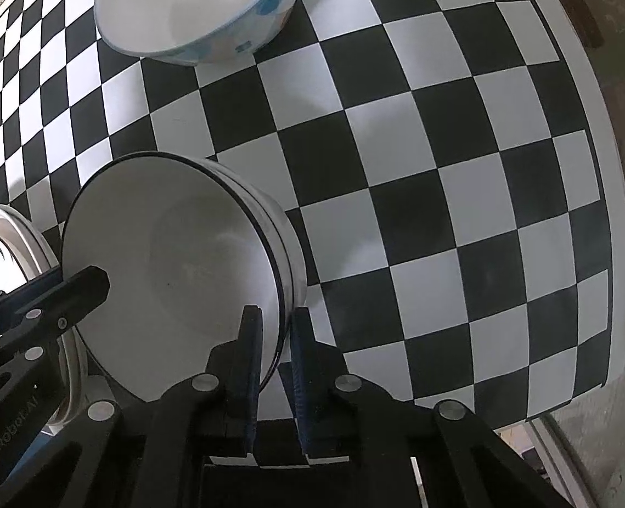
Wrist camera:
For the log: distance between the spot at (345, 420) and the spot at (95, 237)?
1) 0.08 meters 2) 0.13 meters 3) 0.23 meters 4) 0.05 meters
2
For the log: distance between the spot at (224, 129) and the spot at (537, 95)?
1) 0.17 meters 2) 0.09 meters
1
For the log: distance between the spot at (484, 68) and the spot at (401, 213)?
1) 0.05 meters 2) 0.09 meters 3) 0.02 meters 4) 0.03 meters
2
